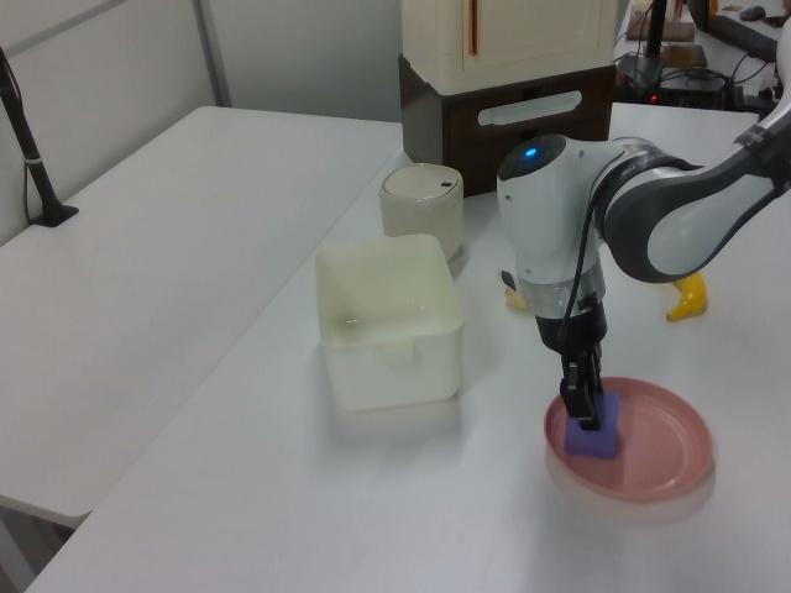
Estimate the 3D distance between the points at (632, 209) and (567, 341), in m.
0.200
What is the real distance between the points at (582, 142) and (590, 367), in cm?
26.0
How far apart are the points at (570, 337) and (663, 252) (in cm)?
18.3
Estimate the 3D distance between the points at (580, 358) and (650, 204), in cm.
23.2
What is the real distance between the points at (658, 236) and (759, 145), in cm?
11.3
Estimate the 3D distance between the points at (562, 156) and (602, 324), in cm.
20.8
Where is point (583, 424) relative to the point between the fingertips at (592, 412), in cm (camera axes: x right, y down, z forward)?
-2.0, 0.9, -3.7
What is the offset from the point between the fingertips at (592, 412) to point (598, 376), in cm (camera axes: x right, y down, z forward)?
0.7, -4.4, -0.3
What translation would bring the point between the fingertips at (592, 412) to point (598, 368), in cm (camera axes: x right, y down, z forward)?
0.5, -5.4, -1.1
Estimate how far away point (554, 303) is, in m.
0.779
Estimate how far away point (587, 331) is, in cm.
80.7
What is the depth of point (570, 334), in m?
0.808
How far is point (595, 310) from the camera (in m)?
0.805
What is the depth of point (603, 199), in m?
0.711
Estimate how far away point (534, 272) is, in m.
0.769
